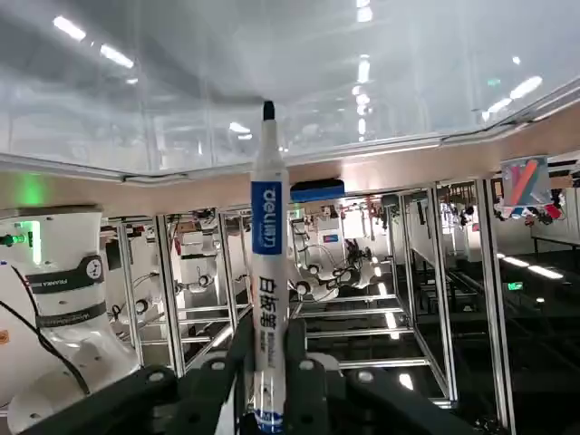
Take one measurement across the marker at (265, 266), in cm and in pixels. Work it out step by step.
Actual size ~ 1.3 cm
Endpoints: (250, 266), (285, 266)
Size in pixels = 285 - 250 = 35 px
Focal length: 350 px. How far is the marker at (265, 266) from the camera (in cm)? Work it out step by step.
Distance from the camera = focal length * actual size / size in pixels = 350 * 1.3 / 35 = 13.0 cm
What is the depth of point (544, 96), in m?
0.179
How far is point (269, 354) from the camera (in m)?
0.139
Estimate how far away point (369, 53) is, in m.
0.108
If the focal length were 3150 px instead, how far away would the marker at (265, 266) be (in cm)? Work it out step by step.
Distance from the camera = focal length * actual size / size in pixels = 3150 * 1.3 / 35 = 117.0 cm
